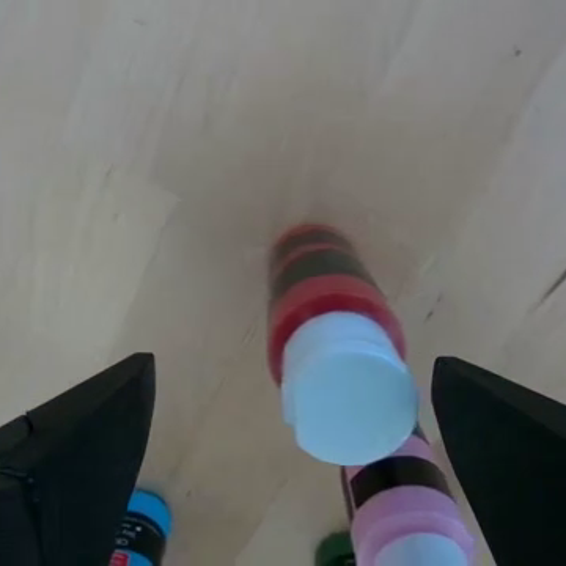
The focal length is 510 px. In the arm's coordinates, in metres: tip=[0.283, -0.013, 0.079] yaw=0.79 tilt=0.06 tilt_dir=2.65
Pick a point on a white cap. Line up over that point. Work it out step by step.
White cap: pixel (343, 385)
Going straight down, the gripper lands at: (292, 376)
Gap right in the picture ≈ 0.010 m
Gap up in the picture ≈ 0.003 m
Picture right, in the arm's axes = (cos(yaw), sin(yaw)) = (cos(0.79), sin(0.79)) = (0.704, 0.710)
Picture up, in the arm's axes = (-sin(yaw), cos(yaw)) = (-0.710, 0.704)
Move = gap right × picture right + gap up × picture up = 0.010 × (0.704, 0.710) + 0.003 × (-0.710, 0.704) = (0.005, 0.009) m
Target = tip + move = (0.283, -0.013) + (0.005, 0.009) = (0.288, -0.004) m
Length of the move = √(0.005² + 0.009²) = 0.010 m
Lined up before moving (within 0.02 m)? 0.010 < 0.02, so yes
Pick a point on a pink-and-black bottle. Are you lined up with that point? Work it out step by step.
Pink-and-black bottle: pixel (406, 503)
Going straight down, the gripper lands at: (292, 376)
Gap right in the picture ≈ 0.036 m
Gap up in the picture ≈ -0.050 m
Picture right, in the arm's axes = (cos(yaw), sin(yaw)) = (cos(0.79), sin(0.79)) = (0.704, 0.710)
Picture up, in the arm's axes = (-sin(yaw), cos(yaw)) = (-0.710, 0.704)
Move = gap right × picture right + gap up × picture up = 0.036 × (0.704, 0.710) + (-0.050) × (-0.710, 0.704) = (0.061, -0.010) m
Target = tip + move = (0.283, -0.013) + (0.061, -0.010) = (0.344, -0.023) m
Length of the move = √(0.061² + (-0.010)²) = 0.062 m
Lined up (within 0.02 m)? 0.062 ≥ 0.02, so no
